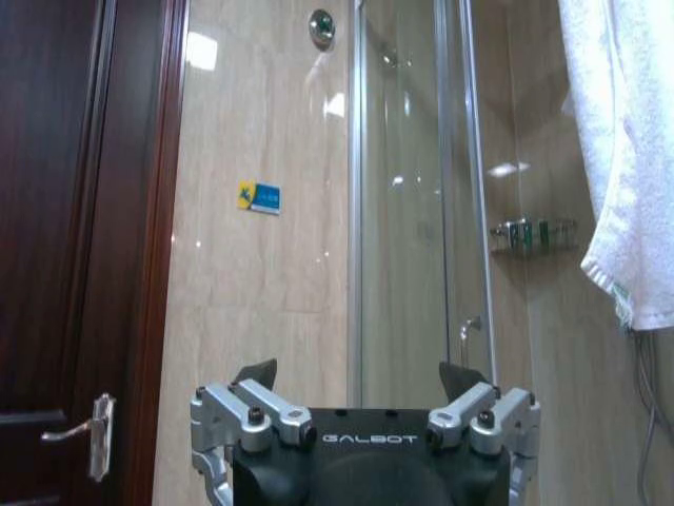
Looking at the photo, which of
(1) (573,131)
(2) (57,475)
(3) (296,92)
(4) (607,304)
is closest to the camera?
(2) (57,475)

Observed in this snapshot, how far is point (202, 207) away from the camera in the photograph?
89.9 centimetres

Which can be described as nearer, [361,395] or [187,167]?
[187,167]

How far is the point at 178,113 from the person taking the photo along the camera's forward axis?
2.897 ft

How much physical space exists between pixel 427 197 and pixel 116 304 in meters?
0.802

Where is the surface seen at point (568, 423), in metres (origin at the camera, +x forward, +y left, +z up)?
(1.267, -0.856, -0.461)

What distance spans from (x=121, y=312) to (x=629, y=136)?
1.075 metres

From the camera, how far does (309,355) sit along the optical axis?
97.0 cm

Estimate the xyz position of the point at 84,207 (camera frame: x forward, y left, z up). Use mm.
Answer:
(860, 645, 99)

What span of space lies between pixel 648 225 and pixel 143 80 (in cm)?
115.3

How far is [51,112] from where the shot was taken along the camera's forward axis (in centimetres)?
85.5

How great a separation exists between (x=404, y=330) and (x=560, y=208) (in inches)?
36.75

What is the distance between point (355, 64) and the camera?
3.795 feet

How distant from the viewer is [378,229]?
1.046 m

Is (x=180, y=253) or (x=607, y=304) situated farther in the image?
(x=607, y=304)

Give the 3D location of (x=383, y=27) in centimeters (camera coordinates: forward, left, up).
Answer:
(109.3, -14.2, 55.7)

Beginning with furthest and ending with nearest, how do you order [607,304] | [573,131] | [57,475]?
[573,131] > [607,304] > [57,475]

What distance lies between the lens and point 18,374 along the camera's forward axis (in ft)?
2.512

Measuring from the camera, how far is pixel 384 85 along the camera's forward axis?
1090 mm

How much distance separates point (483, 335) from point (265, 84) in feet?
2.613

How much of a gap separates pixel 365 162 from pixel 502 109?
2.838 feet

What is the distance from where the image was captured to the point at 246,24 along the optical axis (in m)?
1.017

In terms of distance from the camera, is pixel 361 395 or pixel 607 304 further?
pixel 607 304
